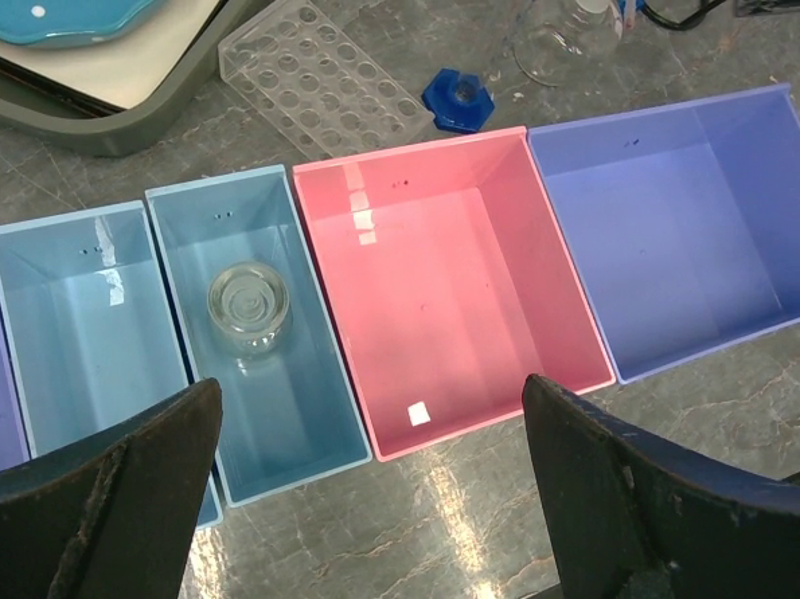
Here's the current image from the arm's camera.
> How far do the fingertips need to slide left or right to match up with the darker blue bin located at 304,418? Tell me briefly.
My estimate is 4.4 centimeters left.
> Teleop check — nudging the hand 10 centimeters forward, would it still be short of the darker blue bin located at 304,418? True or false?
False
